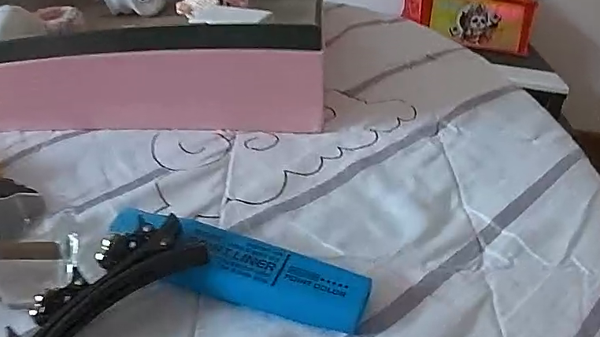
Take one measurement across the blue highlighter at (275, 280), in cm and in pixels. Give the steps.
True size ≈ 5.4 cm
Edge pixels: (209, 260), (364, 308)
Size in the image = √((364 - 209)² + (308 - 260)²) = 162 px
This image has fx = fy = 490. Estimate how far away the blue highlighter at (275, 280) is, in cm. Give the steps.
Distance = focal length · true size / size in the image = 490 · 5.4 / 162 = 16.3 cm
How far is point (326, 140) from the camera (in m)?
0.239
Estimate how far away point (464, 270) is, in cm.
17.0
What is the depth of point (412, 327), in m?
0.153
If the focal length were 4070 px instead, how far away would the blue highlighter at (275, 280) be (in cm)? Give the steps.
Distance = focal length · true size / size in the image = 4070 · 5.4 / 162 = 135.7 cm
